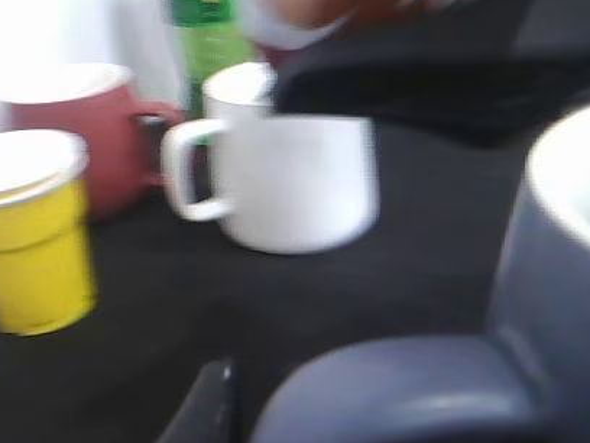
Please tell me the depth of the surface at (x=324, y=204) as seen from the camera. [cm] 36.6cm.
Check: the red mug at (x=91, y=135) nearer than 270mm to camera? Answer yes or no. No.
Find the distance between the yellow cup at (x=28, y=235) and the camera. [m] 0.312m.
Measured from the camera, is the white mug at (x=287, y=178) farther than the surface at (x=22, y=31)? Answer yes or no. No.
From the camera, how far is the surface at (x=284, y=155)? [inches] 13.8in.
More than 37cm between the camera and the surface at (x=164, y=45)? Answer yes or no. Yes.
